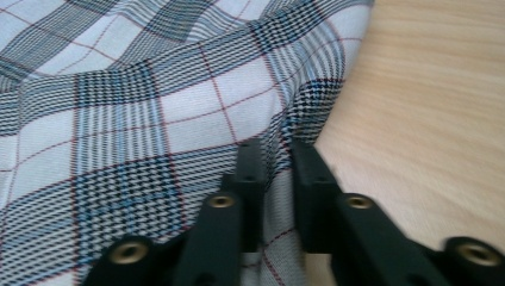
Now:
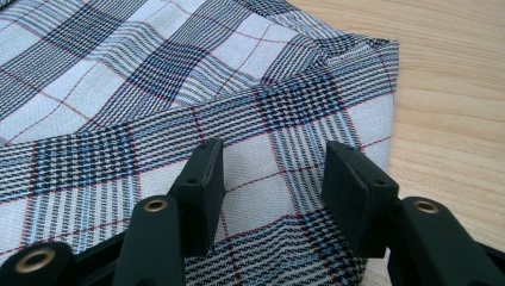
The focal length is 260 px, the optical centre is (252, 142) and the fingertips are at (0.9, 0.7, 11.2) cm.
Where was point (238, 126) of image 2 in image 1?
[238, 55]
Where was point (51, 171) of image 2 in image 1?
[90, 93]
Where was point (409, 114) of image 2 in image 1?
[390, 38]
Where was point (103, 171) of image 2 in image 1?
[130, 95]
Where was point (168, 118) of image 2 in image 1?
[179, 53]
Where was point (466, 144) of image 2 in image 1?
[438, 59]
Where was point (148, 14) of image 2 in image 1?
out of view
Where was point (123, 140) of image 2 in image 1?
[145, 73]
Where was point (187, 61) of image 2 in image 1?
[194, 10]
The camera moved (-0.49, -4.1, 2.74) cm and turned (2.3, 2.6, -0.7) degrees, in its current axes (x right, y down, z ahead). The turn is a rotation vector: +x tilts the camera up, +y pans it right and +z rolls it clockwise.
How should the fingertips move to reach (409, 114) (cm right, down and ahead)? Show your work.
Match in image 1: (390, 38)
Lens distortion: small
Corrected for the turn = (390, 38) rotated by (-2.3, -2.6, 0.7) degrees = (374, 54)
Disparity in y = 54 - 114 = -60 px
Pixels from centre = 54 - 142 = -88 px
Depth = (focal length × move down - pixels from centre × move ahead) / disparity = (260 × (-4.1) - (-88) × 2.74) / (-60) = (-1066 - (-241.12)) / (-60) = -824.88 / (-60) = 13.7 cm
Right of the camera = (x - centre x) × depth / focal length = (409 - 252) × 13.7 / 260 = 8.3 cm
Down from the camera = (y - centre y) × depth / focal length = (114 - 142) × 13.7 / 260 = -1.5 cm
From the fingertips = (right, down, depth) - fingertips = (8.3, -1.5, 13.7) - (0.9, 0.7, 11.2) = (7.4, -2.2, 2.5) cm
Between the fingers? no
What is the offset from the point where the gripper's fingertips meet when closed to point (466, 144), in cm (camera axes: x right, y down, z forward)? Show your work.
Match in image 1: (438, 59)
Lens distortion: small
Corrected for the turn = (438, 59) rotated by (-2.3, -2.6, 0.7) degrees = (420, 75)
Disparity in y = 75 - 144 = -69 px
Pixels from centre = 75 - 142 = -67 px
Depth = (focal length × move down - pixels from centre × move ahead) / disparity = (260 × (-4.1) - (-67) × 2.74) / (-69) = (-1066 - (-183.58)) / (-69) = -882.42 / (-69) = 12.8 cm
Right of the camera ≈ 10.7 cm
Down from the camera ≈ 0.1 cm
From the fingertips = (right, down, depth) - fingertips = (10.7, 0.1, 12.8) - (0.9, 0.7, 11.2) = (9.8, -0.6, 1.6) cm
Between the fingers? no
